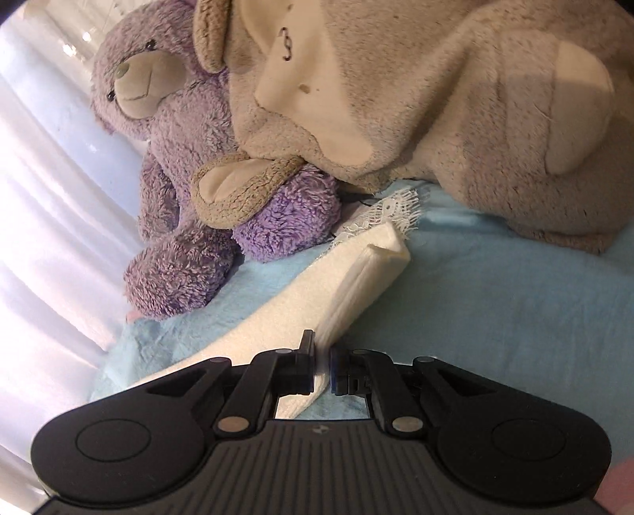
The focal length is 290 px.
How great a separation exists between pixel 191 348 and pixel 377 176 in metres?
0.19

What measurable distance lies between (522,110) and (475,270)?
78 mm

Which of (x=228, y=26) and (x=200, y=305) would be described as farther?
(x=200, y=305)

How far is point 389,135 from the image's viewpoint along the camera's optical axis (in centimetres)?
12.6

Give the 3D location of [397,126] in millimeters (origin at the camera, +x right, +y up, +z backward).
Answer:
(37, 63, -118)

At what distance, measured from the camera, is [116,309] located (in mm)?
458

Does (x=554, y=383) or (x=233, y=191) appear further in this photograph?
(x=233, y=191)

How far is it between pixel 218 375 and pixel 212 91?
0.822ft

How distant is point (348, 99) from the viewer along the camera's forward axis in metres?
0.12

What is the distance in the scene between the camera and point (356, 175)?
0.558ft

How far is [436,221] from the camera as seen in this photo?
0.15 meters

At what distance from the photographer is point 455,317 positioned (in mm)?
120

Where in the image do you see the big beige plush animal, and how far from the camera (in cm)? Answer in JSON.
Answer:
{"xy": [455, 99], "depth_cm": 9.7}

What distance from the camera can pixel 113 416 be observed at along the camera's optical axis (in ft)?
0.17

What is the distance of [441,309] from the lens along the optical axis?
0.416ft

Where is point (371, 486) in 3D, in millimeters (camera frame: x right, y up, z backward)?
(10, -37, -40)

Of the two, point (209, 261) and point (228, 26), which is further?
point (209, 261)

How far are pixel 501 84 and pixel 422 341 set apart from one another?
0.11m

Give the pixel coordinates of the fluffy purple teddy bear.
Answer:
(191, 177)
